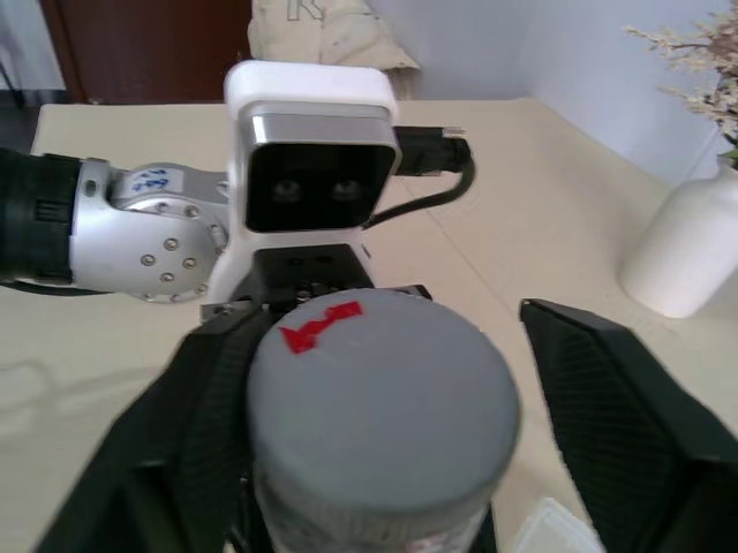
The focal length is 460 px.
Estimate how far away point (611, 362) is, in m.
0.072
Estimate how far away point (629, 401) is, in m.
0.066
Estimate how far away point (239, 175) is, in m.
0.123
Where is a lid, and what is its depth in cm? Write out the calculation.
Position in the image: (381, 392)
Edge pixels: (248, 421), (519, 421)
Size in pixels = 519 − 248 = 271 px
Physical size ≈ 4.4 cm
Distance from the camera = focal length × physical size / size in pixels = 460 × 4.4 / 271 = 7.5 cm
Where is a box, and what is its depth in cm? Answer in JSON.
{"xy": [555, 532], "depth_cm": 26.1}
